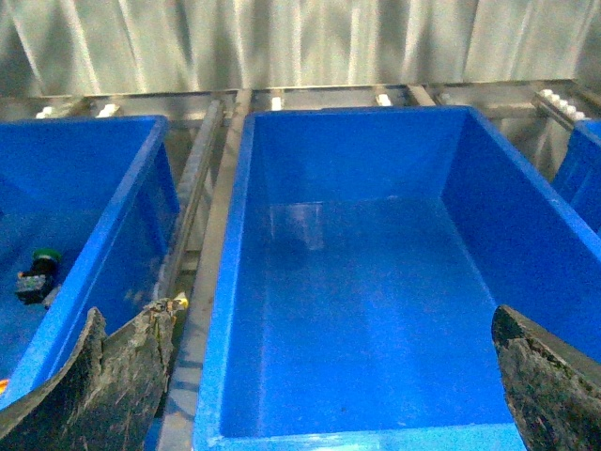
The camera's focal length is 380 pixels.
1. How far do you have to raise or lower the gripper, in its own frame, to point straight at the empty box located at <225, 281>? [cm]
14.2 centimeters down
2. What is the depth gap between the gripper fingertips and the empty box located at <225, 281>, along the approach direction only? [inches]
7.7 inches
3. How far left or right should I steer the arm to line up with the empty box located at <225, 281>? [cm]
7.7 centimeters left
